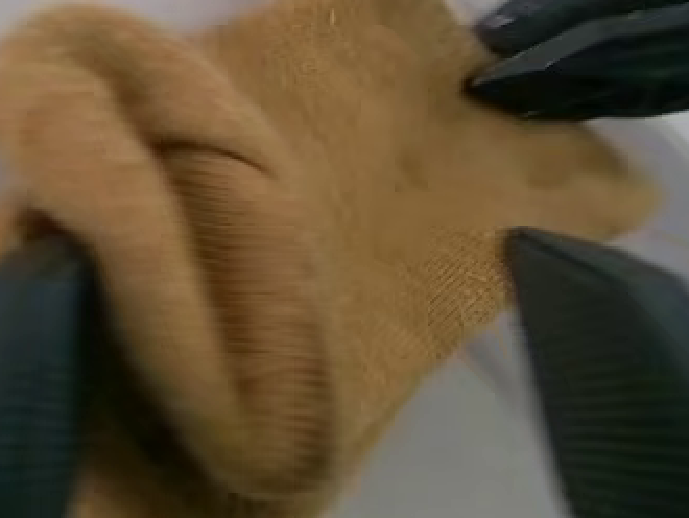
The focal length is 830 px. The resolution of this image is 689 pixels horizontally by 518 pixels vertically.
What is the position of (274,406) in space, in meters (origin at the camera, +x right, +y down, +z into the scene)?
(-0.008, 0.016, 0.093)

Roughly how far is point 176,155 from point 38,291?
0.097 feet

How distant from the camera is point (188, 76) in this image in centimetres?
10.5

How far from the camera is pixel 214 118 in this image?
10.3cm

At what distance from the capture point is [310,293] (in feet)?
0.323

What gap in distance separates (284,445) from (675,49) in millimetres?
156

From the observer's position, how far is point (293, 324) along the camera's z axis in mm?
96

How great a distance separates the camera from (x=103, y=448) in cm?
9.2

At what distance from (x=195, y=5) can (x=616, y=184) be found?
118 mm

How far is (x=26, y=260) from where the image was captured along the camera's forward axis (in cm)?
8.6

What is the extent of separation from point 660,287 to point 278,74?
105 millimetres

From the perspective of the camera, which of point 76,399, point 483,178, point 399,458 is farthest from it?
point 483,178

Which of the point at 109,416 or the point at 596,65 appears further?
the point at 596,65

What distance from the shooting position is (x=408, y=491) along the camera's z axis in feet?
0.477

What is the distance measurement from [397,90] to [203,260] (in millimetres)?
110

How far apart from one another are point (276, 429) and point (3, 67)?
56 mm

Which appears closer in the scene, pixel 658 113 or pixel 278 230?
pixel 278 230

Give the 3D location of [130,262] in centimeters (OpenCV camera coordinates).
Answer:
(-2.3, 0.0, 8.7)

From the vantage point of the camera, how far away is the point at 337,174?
0.172 metres

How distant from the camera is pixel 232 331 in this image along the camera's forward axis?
93 millimetres

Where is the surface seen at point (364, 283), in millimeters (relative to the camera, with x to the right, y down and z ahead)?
(3, 4, 160)

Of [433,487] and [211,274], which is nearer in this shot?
[211,274]

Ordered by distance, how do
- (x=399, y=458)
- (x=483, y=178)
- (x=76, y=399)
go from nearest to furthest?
(x=76, y=399) → (x=399, y=458) → (x=483, y=178)
